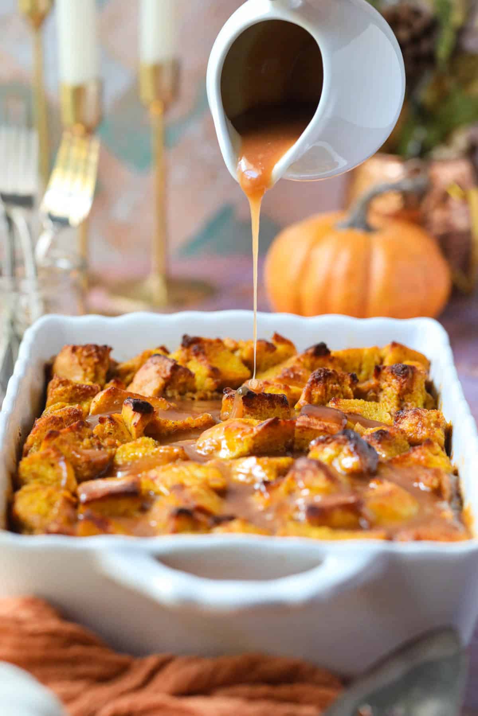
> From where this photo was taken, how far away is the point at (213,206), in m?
roughly 1.049 m
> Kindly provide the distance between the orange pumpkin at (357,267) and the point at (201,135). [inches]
roughly 8.8 in
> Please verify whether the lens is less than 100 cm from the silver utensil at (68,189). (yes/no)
yes
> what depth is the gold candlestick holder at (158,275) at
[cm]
roughly 95.8 cm
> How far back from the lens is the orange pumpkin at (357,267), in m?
roughly 0.862 m
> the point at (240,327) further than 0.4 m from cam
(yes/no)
yes
